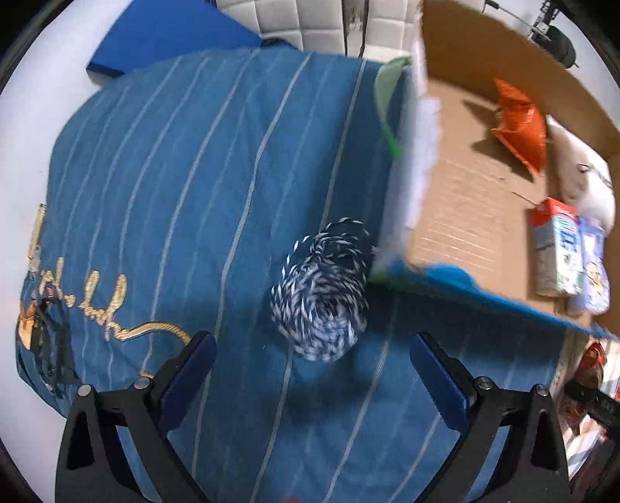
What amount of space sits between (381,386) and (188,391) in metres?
0.139

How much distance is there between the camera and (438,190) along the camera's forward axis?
6.57 inches

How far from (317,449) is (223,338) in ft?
0.403

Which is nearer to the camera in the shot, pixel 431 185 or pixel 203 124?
pixel 431 185

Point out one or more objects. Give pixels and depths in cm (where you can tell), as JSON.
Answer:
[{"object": "yarn ball", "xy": [324, 291]}, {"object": "cardboard box", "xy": [465, 217], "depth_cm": 16.2}]

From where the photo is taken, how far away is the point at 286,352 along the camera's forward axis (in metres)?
0.168

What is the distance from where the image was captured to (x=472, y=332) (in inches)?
6.21

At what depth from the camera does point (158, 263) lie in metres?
0.185

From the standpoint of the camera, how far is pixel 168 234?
0.188m

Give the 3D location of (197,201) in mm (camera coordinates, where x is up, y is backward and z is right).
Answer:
(55, -189, -100)

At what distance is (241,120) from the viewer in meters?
0.196

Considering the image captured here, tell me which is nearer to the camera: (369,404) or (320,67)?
(369,404)

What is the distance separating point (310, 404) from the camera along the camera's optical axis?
16.1cm

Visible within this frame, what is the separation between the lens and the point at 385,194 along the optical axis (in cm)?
17.3

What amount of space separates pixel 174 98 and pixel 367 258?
0.293 meters

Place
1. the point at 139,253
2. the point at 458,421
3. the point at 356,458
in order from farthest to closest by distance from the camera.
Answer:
the point at 139,253 > the point at 356,458 > the point at 458,421

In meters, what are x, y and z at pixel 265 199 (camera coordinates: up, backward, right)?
(0.051, -0.184, -0.036)

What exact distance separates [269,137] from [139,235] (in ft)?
0.518
